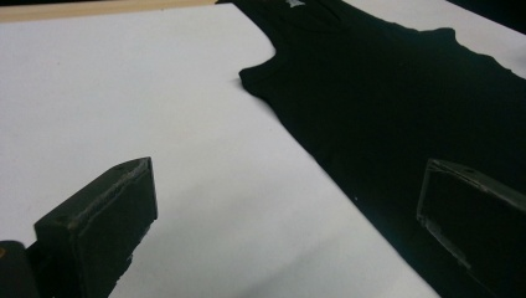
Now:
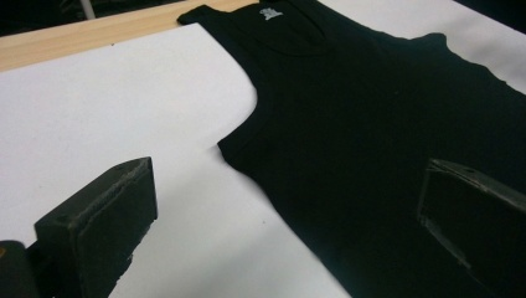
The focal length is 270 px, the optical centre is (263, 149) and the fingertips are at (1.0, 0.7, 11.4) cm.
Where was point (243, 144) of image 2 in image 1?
[261, 77]
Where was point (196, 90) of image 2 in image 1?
[226, 42]
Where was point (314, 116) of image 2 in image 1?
[324, 69]
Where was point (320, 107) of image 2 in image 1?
[330, 64]
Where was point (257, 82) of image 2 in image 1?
[277, 44]
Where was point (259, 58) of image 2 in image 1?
[281, 29]
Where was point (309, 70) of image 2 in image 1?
[323, 41]
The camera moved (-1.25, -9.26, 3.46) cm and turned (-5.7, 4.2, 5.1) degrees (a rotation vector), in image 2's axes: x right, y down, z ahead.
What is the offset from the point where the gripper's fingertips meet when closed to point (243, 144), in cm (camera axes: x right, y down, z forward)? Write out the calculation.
Same point in image 1: (261, 77)
Lens distortion: small
Without the rotation = (261, 77) rotated by (5.7, -4.2, -5.1) degrees = (233, 48)
Parallax in y = 48 - 144 = -96 px
Pixels from centre = 48 - 149 = -101 px
Depth = (focal length * move down - pixels from centre * move ahead) / parallax = (270 * (-9.26) - (-101) * 3.46) / (-96) = (-2500.2 - (-349.46)) / (-96) = -2150.74 / (-96) = 22.4 cm
Right of the camera = (x - centre x) * depth / focal length = (243 - 263) * 22.4 / 270 = -1.7 cm
Down from the camera = (y - centre y) * depth / focal length = (144 - 149) * 22.4 / 270 = -0.4 cm
Offset = (right, down, depth) - fingertips = (-1.7, -0.4, 22.4) - (1.0, 0.7, 11.4) = (-2.7, -1.1, 11.0) cm
Is that point where the fingertips would close? no
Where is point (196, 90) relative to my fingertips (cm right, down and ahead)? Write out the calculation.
Same point in image 1: (226, 42)
Lens distortion: small
Without the rotation = (226, 42) rotated by (5.7, -4.2, -5.1) degrees = (192, 13)
Parallax in y = 13 - 90 = -77 px
Pixels from centre = 13 - 149 = -136 px
Depth = (focal length * move down - pixels from centre * move ahead) / parallax = (270 * (-9.26) - (-136) * 3.46) / (-77) = (-2500.2 - (-470.56)) / (-77) = -2029.64 / (-77) = 26.4 cm
Right of the camera = (x - centre x) * depth / focal length = (196 - 263) * 26.4 / 270 = -6.6 cm
Down from the camera = (y - centre y) * depth / focal length = (90 - 149) * 26.4 / 270 = -5.8 cm
Offset = (right, down, depth) - fingertips = (-6.6, -5.8, 26.4) - (1.0, 0.7, 11.4) = (-7.6, -6.5, 15.0) cm
Is that point where the fingertips would close? no
